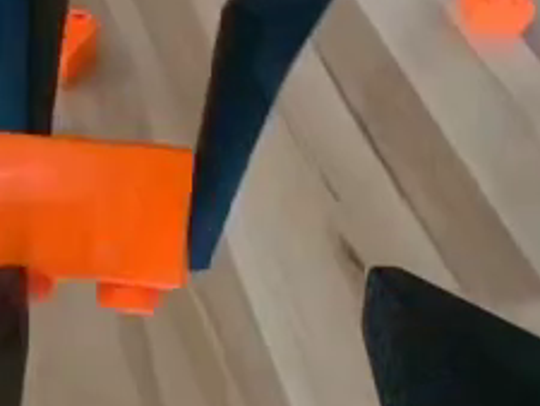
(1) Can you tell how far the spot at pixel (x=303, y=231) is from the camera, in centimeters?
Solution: 33.7 cm
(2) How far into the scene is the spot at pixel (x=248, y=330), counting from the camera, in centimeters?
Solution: 29.9 cm
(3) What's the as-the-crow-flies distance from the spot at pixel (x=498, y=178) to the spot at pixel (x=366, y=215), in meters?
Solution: 0.075 m
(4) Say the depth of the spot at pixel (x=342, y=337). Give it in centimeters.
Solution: 31.0 cm
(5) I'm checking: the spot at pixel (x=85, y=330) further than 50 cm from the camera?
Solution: No
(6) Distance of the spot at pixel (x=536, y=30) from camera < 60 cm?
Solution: Yes
